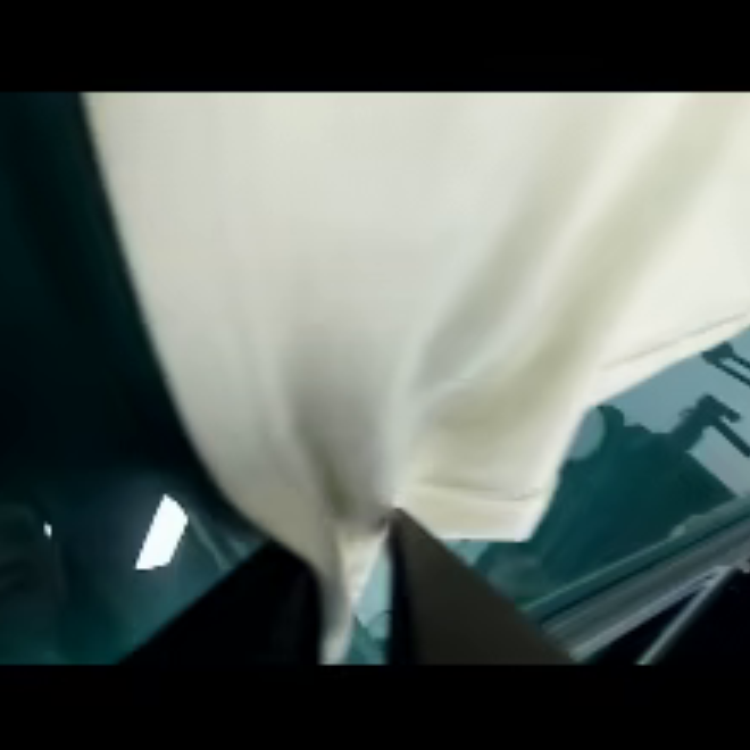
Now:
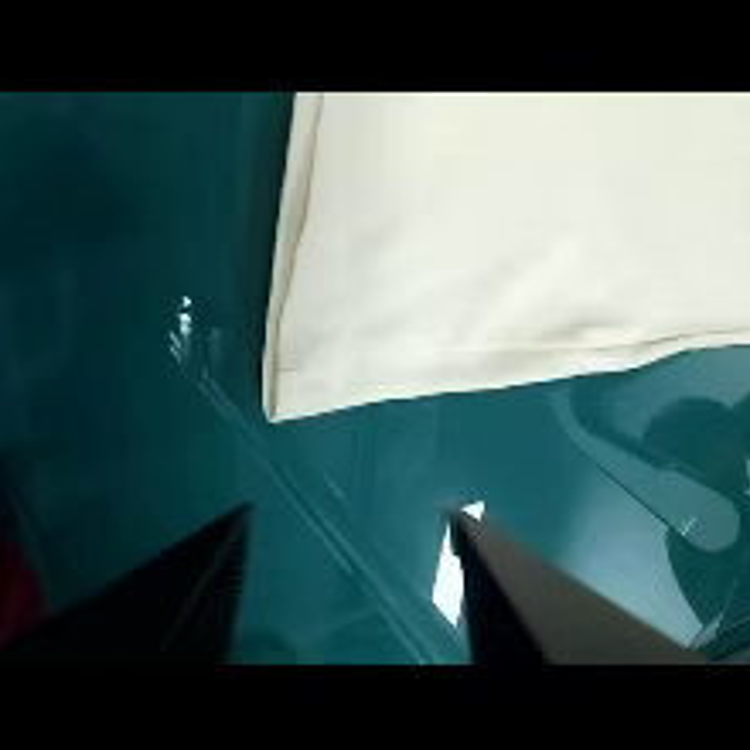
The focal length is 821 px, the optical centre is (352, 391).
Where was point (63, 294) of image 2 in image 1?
out of view
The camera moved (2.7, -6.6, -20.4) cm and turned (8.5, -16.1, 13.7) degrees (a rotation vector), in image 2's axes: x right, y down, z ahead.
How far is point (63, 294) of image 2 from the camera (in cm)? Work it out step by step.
Match in image 1: out of view, so can't triangulate
Estimated depth: about 22.9 cm
